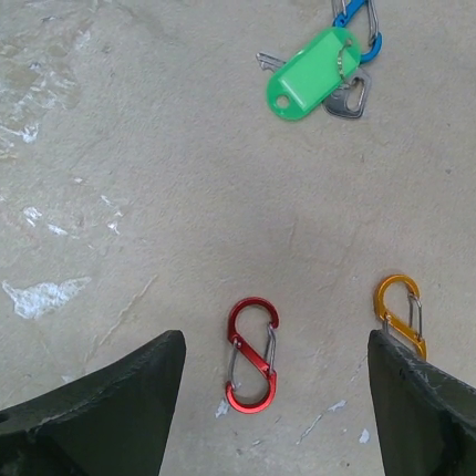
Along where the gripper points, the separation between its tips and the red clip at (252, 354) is 1.8 centimetres.
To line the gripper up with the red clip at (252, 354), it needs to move 1.2 centimetres to the left.
